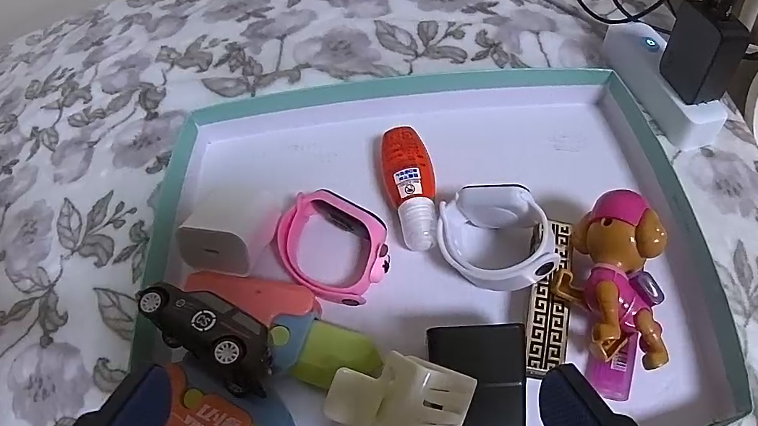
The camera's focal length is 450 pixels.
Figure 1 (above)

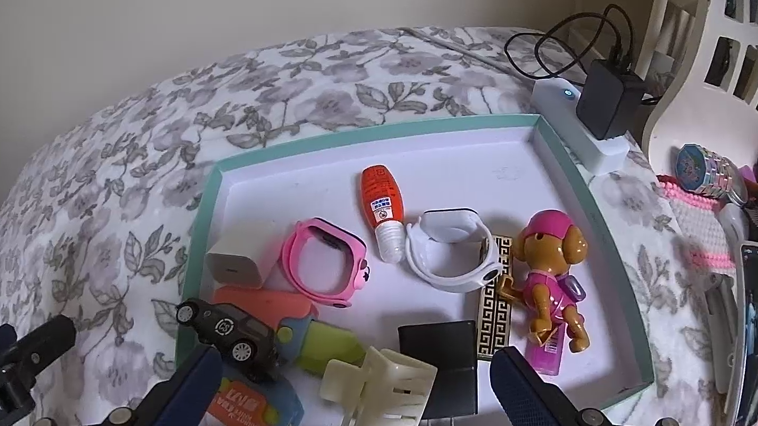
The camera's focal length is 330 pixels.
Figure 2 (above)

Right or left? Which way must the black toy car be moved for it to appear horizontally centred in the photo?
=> right
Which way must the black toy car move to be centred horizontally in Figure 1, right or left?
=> right
